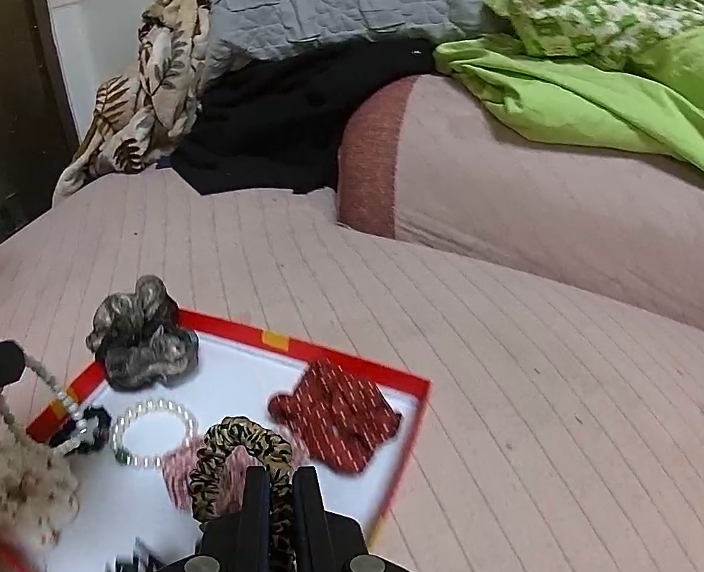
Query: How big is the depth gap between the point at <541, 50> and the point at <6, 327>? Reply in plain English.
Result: The difference in camera distance, the point at <541, 50> minus the point at <6, 327>, is 0.084 metres.
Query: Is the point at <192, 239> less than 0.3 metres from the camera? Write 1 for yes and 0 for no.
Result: 0
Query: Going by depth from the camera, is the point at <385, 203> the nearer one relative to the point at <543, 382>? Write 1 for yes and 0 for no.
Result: 0
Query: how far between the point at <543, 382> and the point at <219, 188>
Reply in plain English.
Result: The direct distance between the point at <543, 382> and the point at <219, 188> works out to 0.535 metres.
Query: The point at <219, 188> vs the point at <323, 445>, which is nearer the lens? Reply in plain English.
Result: Between the point at <219, 188> and the point at <323, 445>, the one that comes first in depth is the point at <323, 445>.
